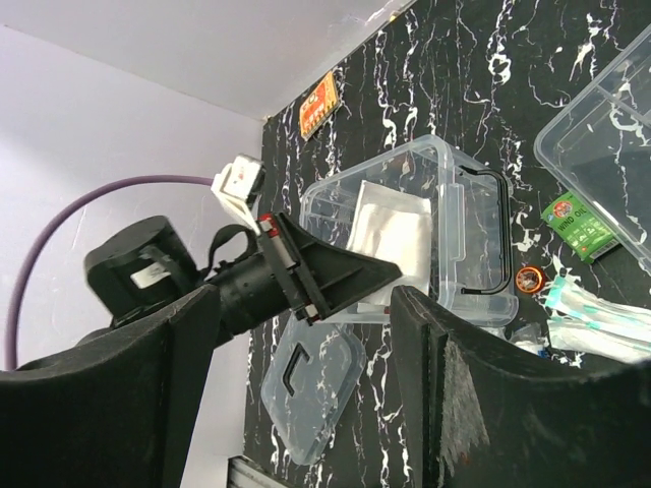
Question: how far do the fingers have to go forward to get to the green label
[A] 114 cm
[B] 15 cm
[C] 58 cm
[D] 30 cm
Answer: B

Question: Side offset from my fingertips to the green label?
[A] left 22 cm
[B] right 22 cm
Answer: B

